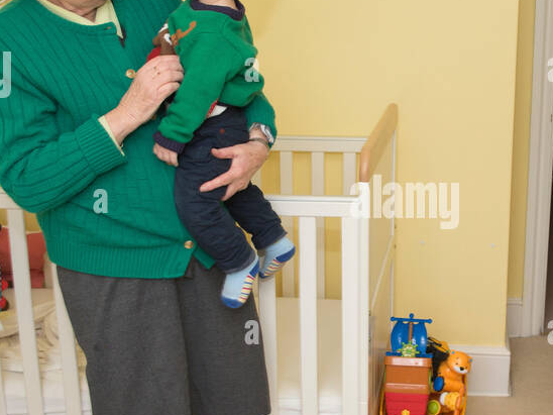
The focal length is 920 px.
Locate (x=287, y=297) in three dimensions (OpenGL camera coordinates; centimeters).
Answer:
(3, -28, -283)

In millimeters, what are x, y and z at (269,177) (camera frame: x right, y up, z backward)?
(-16, 91, -2828)

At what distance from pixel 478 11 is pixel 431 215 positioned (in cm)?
62

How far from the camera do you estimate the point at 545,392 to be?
2839 mm

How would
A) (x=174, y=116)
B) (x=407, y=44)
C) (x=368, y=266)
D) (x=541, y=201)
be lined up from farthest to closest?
(x=541, y=201) > (x=407, y=44) > (x=368, y=266) > (x=174, y=116)

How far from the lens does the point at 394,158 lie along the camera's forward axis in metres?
2.64

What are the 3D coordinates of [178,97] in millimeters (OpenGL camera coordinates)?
(-170, 194, -1678)

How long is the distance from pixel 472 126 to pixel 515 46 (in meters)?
0.26

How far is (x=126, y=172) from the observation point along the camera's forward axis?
176cm

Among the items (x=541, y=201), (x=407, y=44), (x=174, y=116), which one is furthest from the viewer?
(x=541, y=201)

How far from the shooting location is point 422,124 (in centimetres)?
270

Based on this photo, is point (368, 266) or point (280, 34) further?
point (280, 34)

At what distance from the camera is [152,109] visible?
1.68 metres

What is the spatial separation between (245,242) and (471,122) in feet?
3.56

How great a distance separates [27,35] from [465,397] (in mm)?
1574

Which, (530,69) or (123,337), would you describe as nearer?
(123,337)

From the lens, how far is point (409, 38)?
8.68 ft

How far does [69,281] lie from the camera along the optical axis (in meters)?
1.86

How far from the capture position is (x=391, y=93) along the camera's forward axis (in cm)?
270

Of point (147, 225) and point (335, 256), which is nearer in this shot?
point (147, 225)

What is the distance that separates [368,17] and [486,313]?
3.17 feet

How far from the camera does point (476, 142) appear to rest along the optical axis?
105 inches

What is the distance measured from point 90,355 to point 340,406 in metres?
0.62
